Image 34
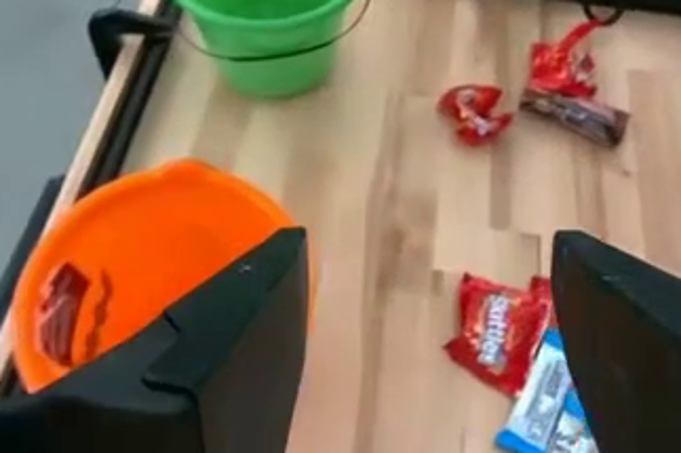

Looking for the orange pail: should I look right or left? left
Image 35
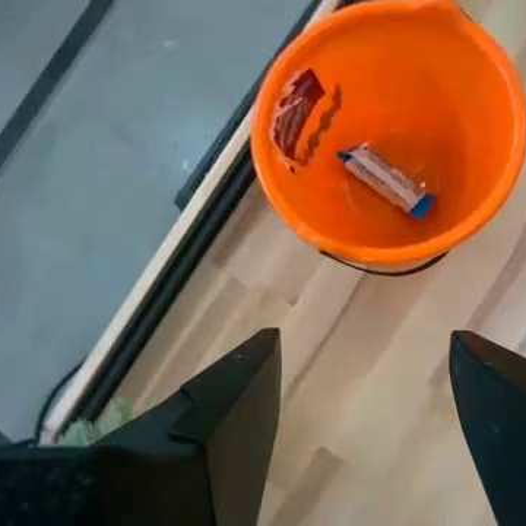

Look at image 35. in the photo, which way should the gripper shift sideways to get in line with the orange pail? right
